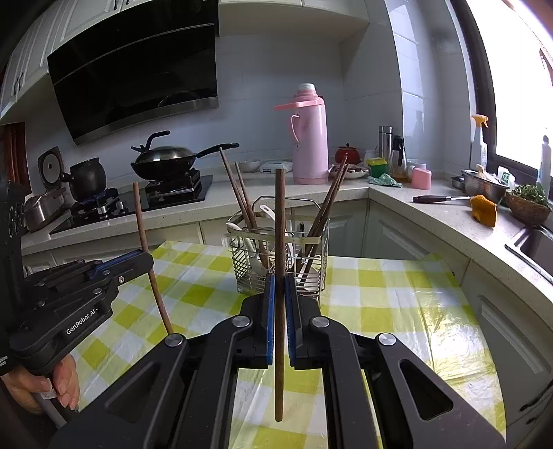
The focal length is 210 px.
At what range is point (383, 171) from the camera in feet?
2.464

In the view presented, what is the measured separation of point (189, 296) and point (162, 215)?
296 millimetres

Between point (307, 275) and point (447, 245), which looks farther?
point (447, 245)

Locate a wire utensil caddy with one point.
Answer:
(241, 262)

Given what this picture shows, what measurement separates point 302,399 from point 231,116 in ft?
3.879

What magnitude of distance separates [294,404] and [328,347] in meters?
0.216

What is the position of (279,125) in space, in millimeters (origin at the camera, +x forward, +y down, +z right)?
(1089, -568, 7)

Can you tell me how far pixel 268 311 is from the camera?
3.45 inches

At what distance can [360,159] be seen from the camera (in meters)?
1.056

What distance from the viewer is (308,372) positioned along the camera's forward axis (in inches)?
9.32

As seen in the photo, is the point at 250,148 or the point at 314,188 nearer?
the point at 314,188

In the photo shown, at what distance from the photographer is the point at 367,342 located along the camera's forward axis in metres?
0.072

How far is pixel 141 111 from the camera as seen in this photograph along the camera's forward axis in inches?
30.90

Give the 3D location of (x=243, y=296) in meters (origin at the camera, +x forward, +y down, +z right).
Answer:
(0.389, 0.130, -0.066)

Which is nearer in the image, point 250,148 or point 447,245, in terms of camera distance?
point 447,245

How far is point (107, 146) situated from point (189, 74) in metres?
0.655

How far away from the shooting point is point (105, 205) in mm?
617

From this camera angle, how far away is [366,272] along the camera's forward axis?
42.4 centimetres
